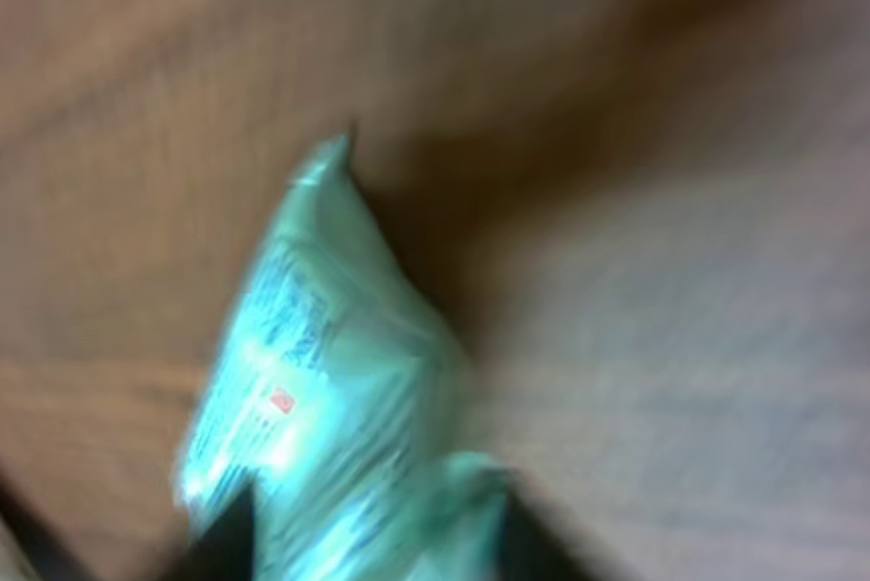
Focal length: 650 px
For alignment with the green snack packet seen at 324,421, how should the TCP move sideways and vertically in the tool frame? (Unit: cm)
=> 0.8 cm left, 0.6 cm up
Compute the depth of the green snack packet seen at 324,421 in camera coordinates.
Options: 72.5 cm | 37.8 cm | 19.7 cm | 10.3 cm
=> 10.3 cm
